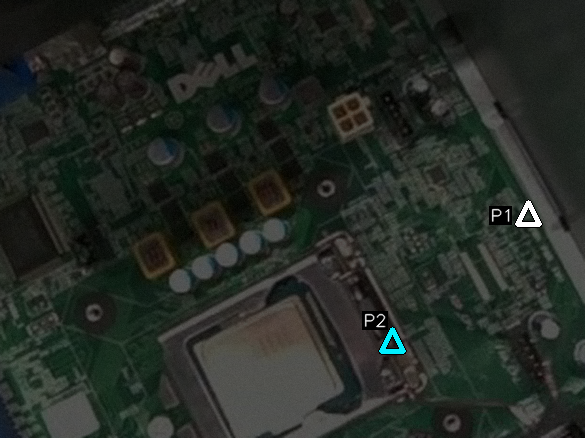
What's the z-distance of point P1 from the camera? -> around 8.4 inches
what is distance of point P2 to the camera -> around 8.3 inches
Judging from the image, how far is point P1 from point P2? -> around 2.1 inches
